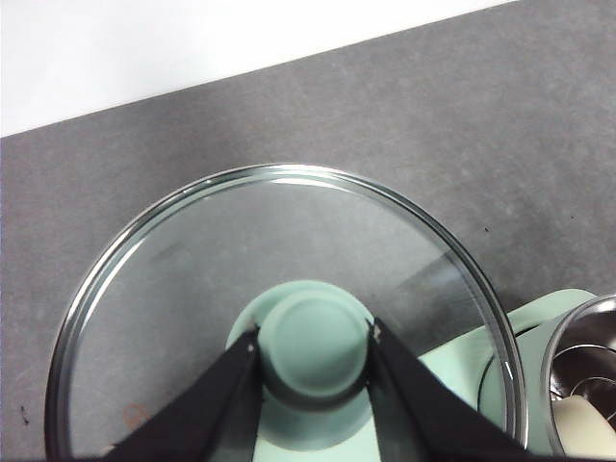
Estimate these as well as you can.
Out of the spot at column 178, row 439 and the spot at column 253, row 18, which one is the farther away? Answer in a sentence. When the spot at column 178, row 439 and the spot at column 253, row 18 are compared by camera distance, the farther is the spot at column 253, row 18.
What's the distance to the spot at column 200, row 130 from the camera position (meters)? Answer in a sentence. The spot at column 200, row 130 appears at a camera distance of 0.479 m.
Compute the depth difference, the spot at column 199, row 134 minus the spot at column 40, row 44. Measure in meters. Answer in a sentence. In this image, the spot at column 199, row 134 is behind the spot at column 40, row 44 by roughly 0.097 m.
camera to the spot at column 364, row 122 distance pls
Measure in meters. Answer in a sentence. From the viewpoint of this photo, the spot at column 364, row 122 is 0.509 m away.
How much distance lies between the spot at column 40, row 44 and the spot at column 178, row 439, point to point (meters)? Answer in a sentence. distance from the spot at column 40, row 44 to the spot at column 178, row 439 is roughly 0.424 m
